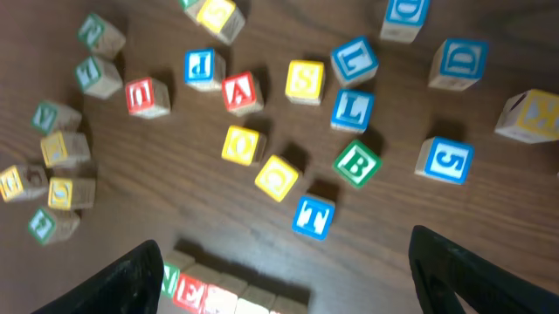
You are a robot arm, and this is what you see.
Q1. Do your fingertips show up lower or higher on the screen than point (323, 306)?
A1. higher

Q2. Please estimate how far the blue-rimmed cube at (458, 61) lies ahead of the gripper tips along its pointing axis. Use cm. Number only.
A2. 16.0

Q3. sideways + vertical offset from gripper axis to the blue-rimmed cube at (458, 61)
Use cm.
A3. right 14.2 / up 4.7

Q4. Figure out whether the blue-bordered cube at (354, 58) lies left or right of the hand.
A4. right

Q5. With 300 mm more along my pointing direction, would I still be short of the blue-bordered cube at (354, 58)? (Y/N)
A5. N

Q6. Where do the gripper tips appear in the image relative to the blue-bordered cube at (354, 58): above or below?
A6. below

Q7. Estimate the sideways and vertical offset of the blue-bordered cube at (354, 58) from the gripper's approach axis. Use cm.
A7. right 6.4 / up 4.7

